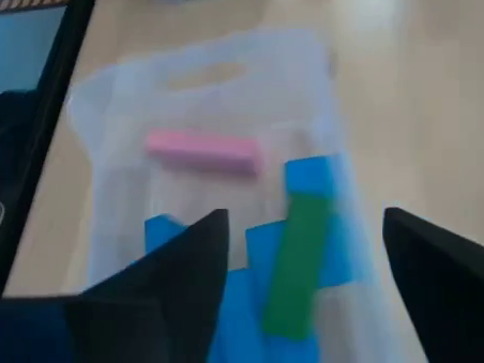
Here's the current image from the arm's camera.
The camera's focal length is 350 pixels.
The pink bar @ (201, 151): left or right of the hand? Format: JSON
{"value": "left"}

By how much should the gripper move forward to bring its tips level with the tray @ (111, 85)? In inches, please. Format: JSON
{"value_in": 8.1}

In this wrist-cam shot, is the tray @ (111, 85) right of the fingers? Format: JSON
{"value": false}

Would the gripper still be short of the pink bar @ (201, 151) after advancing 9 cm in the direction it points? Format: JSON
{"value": true}

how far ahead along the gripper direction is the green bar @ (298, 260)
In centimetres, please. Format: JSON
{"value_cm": 5.5}

